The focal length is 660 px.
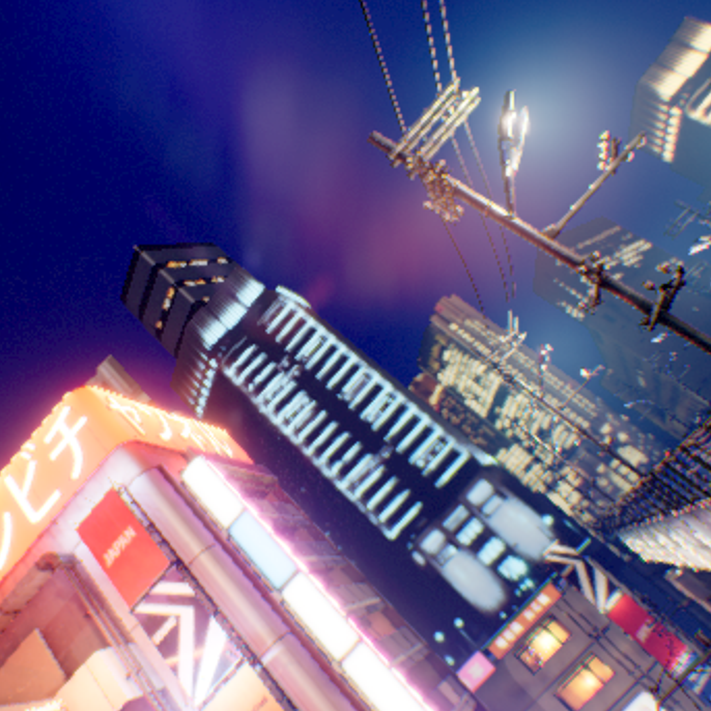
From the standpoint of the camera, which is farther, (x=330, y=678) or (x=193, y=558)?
(x=193, y=558)

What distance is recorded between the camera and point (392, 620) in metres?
38.3

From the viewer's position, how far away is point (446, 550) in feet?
247

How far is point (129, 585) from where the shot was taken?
84.3 ft

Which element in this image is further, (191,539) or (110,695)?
(191,539)

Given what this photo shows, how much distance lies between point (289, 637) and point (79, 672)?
7927 millimetres

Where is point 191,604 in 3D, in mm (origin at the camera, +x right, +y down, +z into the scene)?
(-6422, 9668, 24829)

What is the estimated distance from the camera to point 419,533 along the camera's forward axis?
7654 cm

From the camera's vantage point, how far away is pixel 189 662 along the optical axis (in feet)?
79.7

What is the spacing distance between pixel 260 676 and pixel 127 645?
5.43 metres

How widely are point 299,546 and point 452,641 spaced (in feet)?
147

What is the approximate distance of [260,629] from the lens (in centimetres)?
2491

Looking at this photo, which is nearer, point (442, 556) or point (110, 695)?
point (110, 695)

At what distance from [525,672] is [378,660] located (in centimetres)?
2417

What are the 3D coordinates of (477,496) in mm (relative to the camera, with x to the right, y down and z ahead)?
(12557, 15674, 76026)

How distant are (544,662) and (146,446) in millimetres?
30428

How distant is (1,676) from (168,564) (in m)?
8.97

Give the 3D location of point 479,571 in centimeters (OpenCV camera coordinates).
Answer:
(1244, 2320, 7407)

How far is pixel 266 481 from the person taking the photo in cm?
4090

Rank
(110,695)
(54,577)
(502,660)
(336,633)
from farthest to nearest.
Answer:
(502,660) → (54,577) → (336,633) → (110,695)

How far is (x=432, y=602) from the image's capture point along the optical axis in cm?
7442

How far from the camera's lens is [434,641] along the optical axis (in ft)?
241

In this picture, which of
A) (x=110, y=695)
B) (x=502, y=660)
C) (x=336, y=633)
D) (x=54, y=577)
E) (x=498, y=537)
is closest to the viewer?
(x=110, y=695)
